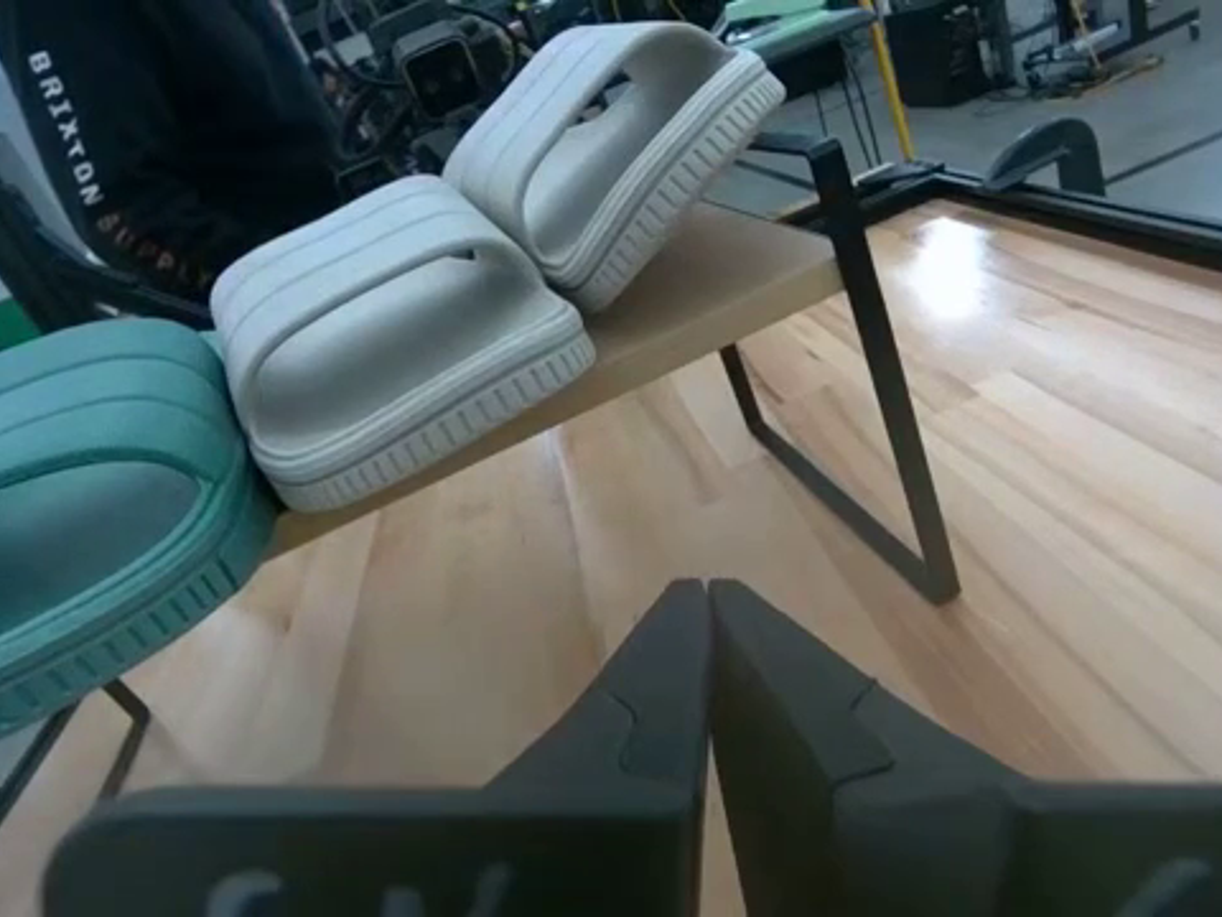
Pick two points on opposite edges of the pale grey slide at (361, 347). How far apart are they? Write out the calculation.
True size ≈ 9.0 cm
Opposite edges: (239, 408), (530, 263)
Size in pixels = sqrt((530 - 239)^2 + (408 - 263)^2) = 325 px
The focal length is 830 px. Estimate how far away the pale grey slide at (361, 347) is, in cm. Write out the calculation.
Depth = focal length * true size / size in pixels = 830 * 9.0 / 325 = 23.0 cm
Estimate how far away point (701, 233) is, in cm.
32.5
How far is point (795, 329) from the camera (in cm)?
59.6
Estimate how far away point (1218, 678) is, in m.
0.253
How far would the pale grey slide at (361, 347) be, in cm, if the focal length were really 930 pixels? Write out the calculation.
Depth = focal length * true size / size in pixels = 930 * 9.0 / 325 = 25.8 cm
